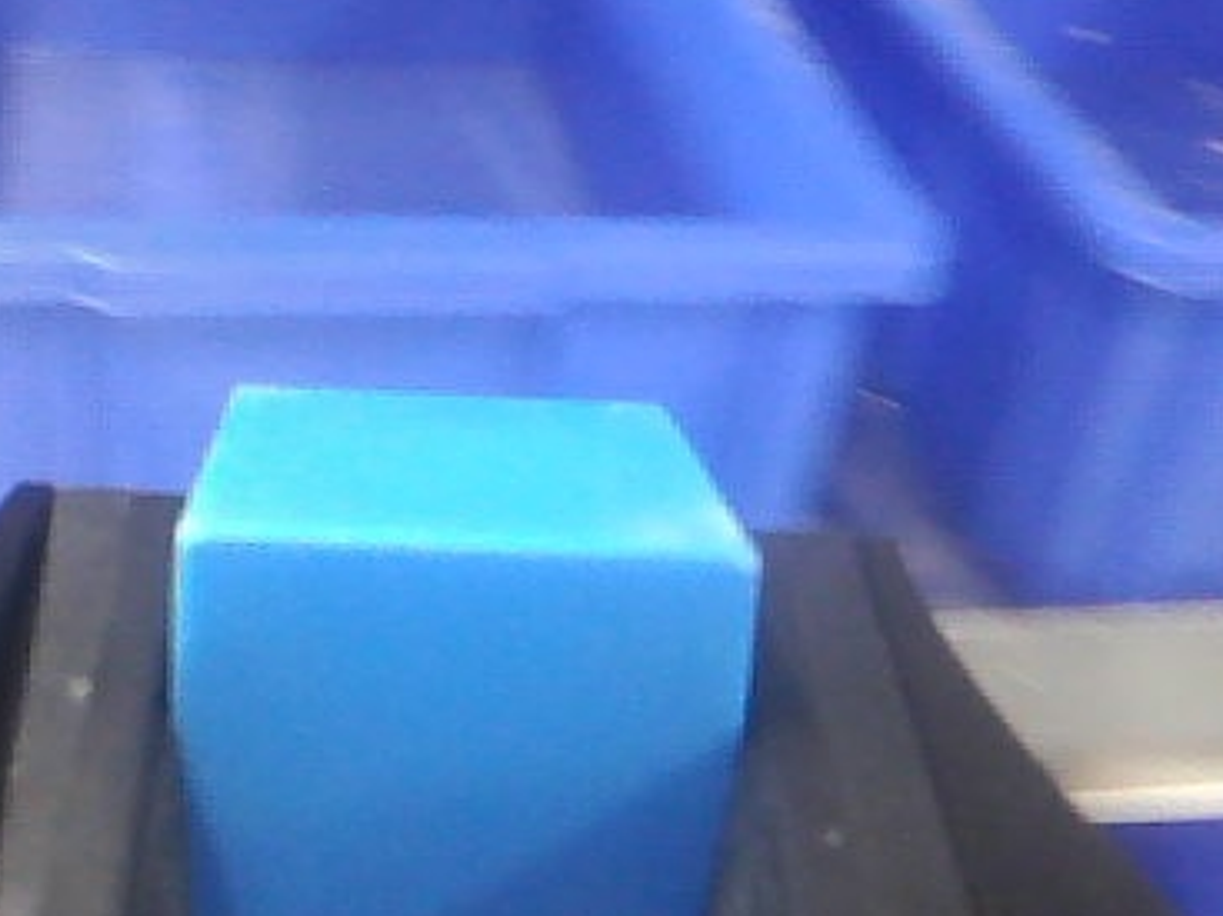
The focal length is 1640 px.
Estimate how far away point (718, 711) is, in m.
0.100
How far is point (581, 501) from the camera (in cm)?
10.4
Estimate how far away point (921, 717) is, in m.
0.094
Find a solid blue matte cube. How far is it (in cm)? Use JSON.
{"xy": [468, 614], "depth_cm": 9.7}
